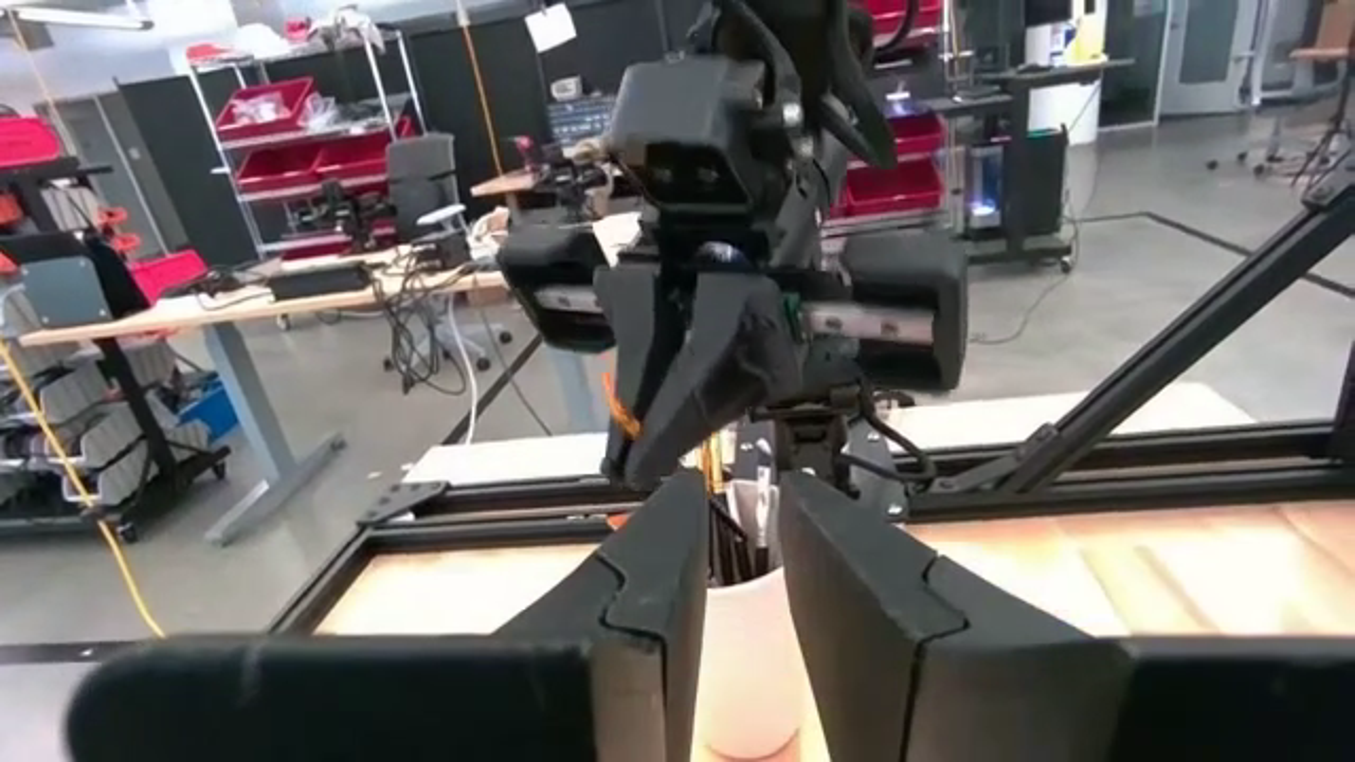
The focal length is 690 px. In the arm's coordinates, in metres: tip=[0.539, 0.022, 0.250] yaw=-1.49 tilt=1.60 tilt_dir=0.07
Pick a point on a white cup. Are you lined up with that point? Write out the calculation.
White cup: pixel (754, 684)
Spot straight below the gripper: below the image
Error right in the image ≈ 0.000 m
Error up in the image ≈ 0.156 m
Image right, in the arm's axes = (cos(yaw), sin(yaw)) = (cos(-1.49), sin(-1.49)) = (0.081, -0.997)
Image up, in the arm's axes = (-sin(yaw), cos(yaw)) = (0.997, 0.081)
Move = error right * image right + error up * image up = 0.000 * (0.081, -0.997) + 0.156 * (0.997, 0.081) = (0.156, 0.013) m
Goal = tip + move = (0.539, 0.022) + (0.156, 0.013) = (0.695, 0.035) m
Distance to move = sqrt(0.156^2 + 0.013^2) = 0.157 m
Lined up (within 0.02 m)? 0.157 >= 0.02, so no
